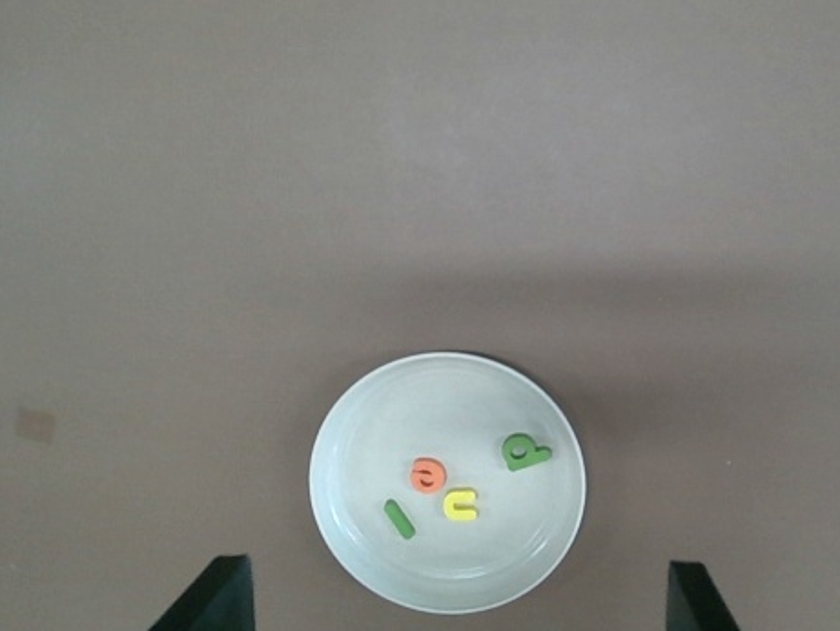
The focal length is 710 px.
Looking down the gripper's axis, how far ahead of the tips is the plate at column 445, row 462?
~13.8 inches
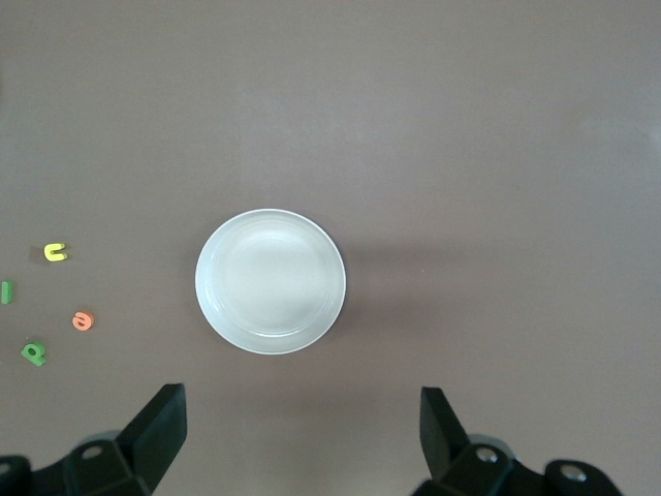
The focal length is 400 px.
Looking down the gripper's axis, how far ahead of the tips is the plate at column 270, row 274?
~15.1 inches
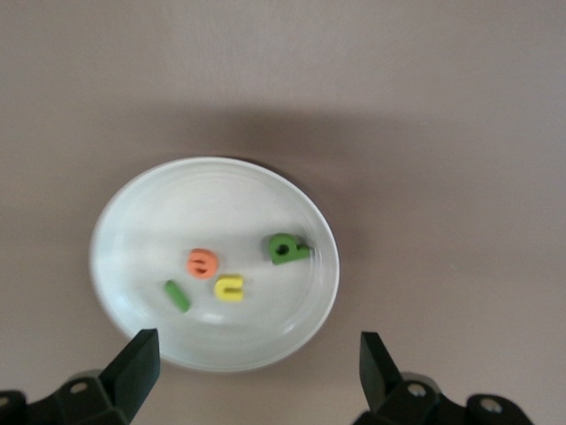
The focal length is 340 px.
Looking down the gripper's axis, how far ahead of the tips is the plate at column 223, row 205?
~4.9 inches
